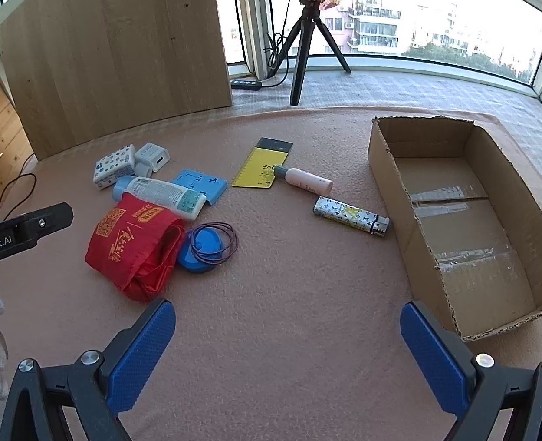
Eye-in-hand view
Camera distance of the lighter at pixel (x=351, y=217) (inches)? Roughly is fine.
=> 11 in
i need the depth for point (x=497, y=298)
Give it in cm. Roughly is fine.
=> 19 cm
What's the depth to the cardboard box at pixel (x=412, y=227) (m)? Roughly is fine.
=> 0.21 m
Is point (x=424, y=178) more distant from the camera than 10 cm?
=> Yes
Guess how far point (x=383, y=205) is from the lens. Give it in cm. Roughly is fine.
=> 29 cm
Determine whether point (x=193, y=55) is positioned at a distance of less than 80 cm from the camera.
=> Yes
